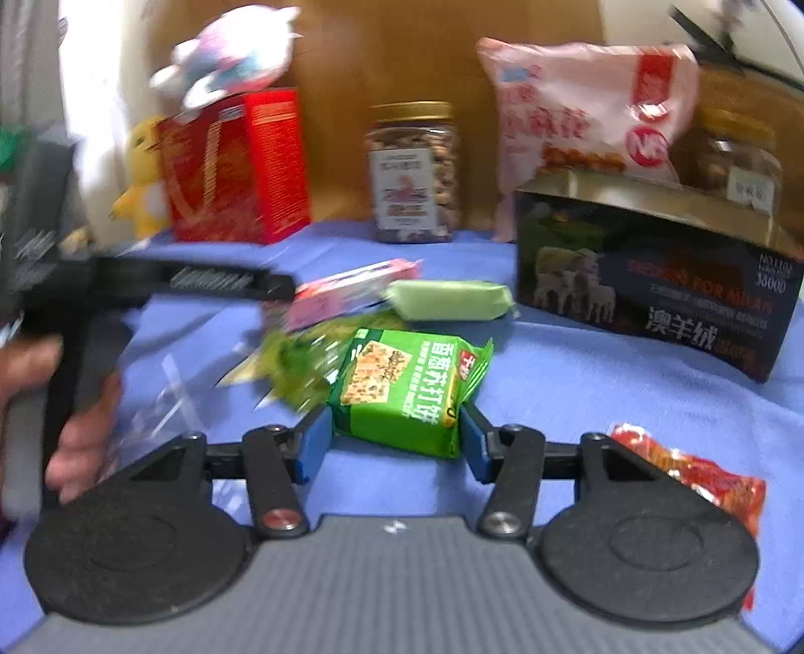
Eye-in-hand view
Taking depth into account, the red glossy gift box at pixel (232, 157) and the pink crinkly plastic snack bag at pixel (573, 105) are 37.4 cm apart.
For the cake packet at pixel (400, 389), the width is 5.0 cm.
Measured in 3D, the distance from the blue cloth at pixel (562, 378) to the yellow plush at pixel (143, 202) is 61.1 cm.
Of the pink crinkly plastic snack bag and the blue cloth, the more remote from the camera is the pink crinkly plastic snack bag.
